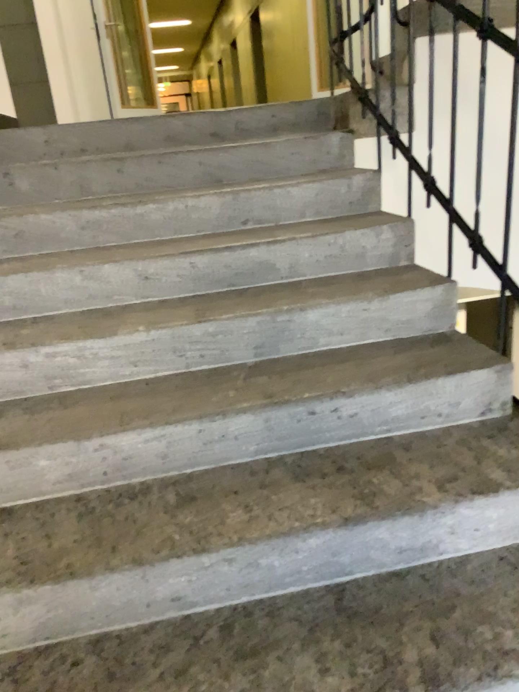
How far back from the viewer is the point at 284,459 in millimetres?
1444

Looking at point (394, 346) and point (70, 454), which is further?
point (394, 346)

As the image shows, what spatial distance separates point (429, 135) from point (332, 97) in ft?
1.74

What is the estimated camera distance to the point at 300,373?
156cm

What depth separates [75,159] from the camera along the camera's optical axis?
7.90ft

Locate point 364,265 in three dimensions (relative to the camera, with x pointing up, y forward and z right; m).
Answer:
(0.26, 1.98, 0.37)

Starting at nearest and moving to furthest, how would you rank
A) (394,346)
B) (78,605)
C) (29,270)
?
(78,605), (394,346), (29,270)

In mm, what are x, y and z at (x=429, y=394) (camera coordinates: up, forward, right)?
(-148, 1496, 451)

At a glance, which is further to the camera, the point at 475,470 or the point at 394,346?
the point at 394,346

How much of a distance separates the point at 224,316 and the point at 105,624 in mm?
848

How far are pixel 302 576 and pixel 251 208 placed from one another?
1.39 m

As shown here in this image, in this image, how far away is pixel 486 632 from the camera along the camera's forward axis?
1.08 meters

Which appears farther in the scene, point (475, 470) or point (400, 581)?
point (475, 470)

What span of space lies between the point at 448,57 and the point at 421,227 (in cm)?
71

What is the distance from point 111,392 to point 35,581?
1.78 feet

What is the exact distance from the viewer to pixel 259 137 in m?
2.57

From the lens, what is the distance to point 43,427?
1.40 m

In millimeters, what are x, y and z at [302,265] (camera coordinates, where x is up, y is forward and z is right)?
(250, 1936, 151)

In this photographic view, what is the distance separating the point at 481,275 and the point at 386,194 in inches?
20.6

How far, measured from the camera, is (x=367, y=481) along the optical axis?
4.31 ft

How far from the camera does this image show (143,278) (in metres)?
1.86

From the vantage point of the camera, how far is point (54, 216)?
2.06 meters

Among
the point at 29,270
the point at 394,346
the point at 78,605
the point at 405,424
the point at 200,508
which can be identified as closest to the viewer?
the point at 78,605
